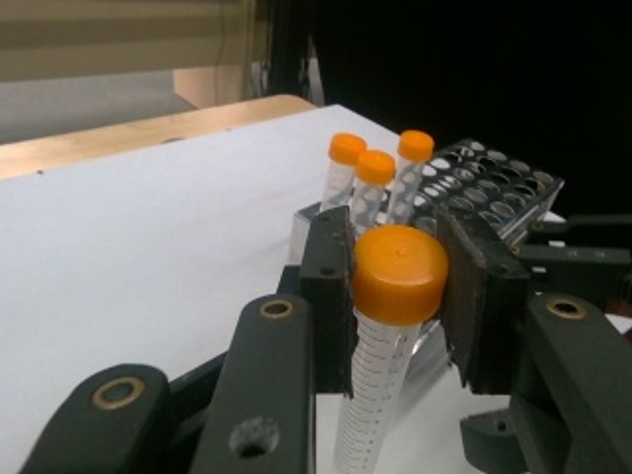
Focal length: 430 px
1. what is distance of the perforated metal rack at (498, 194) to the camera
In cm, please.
33.1 centimeters
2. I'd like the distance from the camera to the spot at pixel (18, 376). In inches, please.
9.6 inches
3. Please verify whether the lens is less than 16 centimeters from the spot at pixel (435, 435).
no
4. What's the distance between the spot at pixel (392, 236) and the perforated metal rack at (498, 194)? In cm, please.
25.7 centimeters
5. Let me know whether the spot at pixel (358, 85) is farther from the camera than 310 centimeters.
no
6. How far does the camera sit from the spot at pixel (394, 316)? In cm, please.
9.7 centimeters
